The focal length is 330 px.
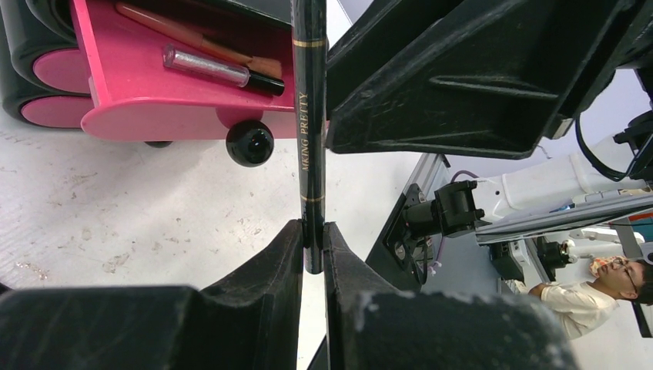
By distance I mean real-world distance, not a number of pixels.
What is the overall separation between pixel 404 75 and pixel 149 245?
11.06 inches

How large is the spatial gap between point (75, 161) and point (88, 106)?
0.180 ft

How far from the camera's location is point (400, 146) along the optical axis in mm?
113

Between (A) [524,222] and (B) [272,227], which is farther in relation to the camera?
(A) [524,222]

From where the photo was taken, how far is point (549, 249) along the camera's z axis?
4.670 feet

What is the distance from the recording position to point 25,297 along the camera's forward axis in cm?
3.4

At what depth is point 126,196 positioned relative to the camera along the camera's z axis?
0.295 metres

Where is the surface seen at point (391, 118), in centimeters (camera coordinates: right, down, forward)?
(2.1, -2.2, 10.6)

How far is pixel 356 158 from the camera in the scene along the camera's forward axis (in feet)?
1.896

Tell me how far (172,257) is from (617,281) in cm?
213.9

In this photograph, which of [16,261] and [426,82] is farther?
[16,261]

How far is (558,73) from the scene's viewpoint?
110mm

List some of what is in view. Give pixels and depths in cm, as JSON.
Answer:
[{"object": "thin black pencil", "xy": [310, 115], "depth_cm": 10.6}, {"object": "silvery dark-capped tube", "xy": [215, 68], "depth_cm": 22.3}, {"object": "black knob", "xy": [249, 142], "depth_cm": 20.6}, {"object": "orange-handled brush", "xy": [184, 31], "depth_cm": 21.3}]

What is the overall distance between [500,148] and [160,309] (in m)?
0.126

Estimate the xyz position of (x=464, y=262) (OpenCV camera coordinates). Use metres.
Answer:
(0.329, 0.172, 0.779)

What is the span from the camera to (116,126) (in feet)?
0.531

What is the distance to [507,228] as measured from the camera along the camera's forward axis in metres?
0.844
